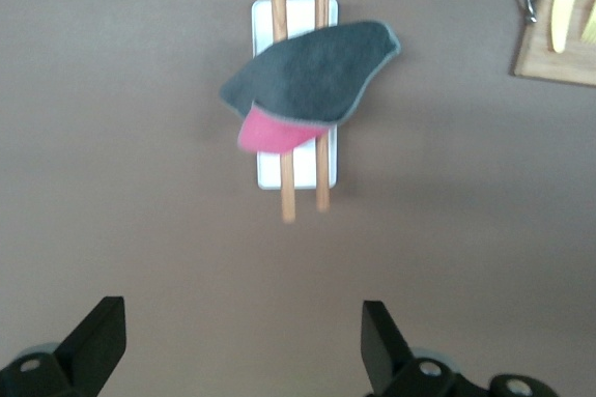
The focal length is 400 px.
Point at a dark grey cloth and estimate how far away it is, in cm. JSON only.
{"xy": [311, 78], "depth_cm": 40.0}
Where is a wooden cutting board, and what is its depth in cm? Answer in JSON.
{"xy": [573, 65], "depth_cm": 49.1}
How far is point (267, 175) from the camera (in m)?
0.539
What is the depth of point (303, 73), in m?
0.397
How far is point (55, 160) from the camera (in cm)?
55.7
